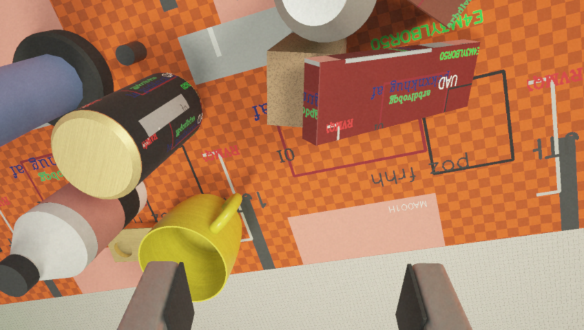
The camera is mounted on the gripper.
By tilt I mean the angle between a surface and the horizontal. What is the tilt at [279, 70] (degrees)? 0
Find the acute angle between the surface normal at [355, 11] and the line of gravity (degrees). 61
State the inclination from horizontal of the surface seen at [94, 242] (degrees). 90
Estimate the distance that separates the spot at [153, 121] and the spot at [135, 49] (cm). 9
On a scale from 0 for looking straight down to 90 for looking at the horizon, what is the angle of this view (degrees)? 27
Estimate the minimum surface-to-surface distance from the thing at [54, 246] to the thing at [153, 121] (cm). 5
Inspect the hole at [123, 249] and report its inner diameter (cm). 2
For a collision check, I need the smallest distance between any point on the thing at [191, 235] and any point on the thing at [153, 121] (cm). 5
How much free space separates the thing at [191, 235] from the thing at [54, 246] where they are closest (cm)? 3
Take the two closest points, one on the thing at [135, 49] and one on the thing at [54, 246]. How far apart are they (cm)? 11
